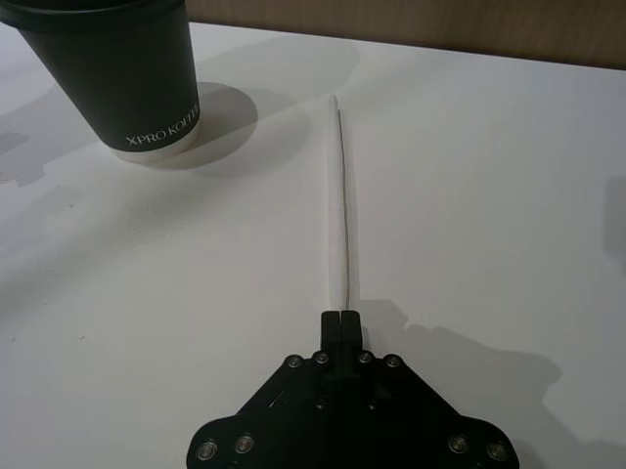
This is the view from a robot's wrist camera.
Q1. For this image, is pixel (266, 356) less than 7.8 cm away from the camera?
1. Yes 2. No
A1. 2

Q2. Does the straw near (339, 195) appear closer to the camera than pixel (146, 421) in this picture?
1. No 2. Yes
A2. 1

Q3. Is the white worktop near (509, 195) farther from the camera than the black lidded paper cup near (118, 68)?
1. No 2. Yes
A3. 2

